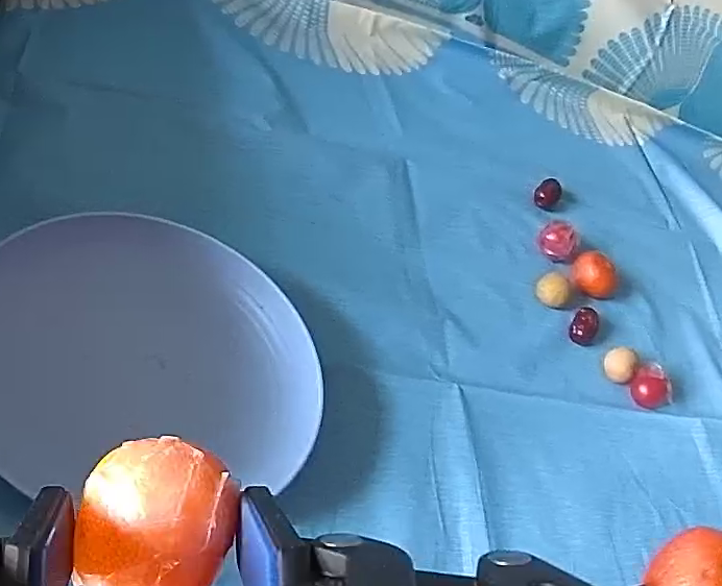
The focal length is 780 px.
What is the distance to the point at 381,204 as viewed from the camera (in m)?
0.58

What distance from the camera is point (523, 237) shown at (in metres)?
0.63

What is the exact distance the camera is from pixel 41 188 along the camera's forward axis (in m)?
0.46

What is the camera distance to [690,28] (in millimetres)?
818

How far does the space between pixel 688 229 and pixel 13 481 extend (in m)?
0.68

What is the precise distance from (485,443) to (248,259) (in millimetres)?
185

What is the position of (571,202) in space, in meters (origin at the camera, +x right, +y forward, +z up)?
(0.196, 0.695, 0.081)

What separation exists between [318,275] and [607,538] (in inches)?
10.09

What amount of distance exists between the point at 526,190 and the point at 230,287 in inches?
13.11

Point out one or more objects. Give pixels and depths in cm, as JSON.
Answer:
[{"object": "plastic-wrapped orange", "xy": [148, 534], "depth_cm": 12.9}, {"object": "pale lilac round plate", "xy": [129, 338], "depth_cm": 40.8}]

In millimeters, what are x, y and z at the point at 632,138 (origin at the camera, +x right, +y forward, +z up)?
(311, 826, 170)

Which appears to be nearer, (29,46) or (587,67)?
(29,46)

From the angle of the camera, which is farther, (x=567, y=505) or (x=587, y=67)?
(x=587, y=67)

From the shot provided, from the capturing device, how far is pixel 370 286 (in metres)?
0.53

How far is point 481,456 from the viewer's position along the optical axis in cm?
46.9

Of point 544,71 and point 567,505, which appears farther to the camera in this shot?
point 544,71

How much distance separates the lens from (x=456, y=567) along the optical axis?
0.41m

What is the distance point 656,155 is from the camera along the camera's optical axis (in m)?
0.82
